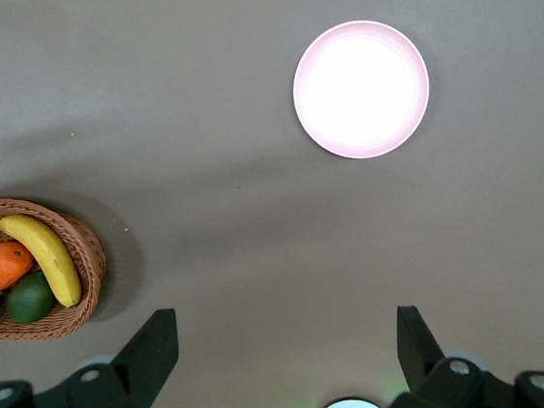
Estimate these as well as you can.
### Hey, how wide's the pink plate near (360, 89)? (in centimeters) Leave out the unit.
19.8

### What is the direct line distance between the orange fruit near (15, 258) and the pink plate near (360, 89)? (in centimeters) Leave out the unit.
61.1

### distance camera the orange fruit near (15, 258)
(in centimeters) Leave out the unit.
59.8

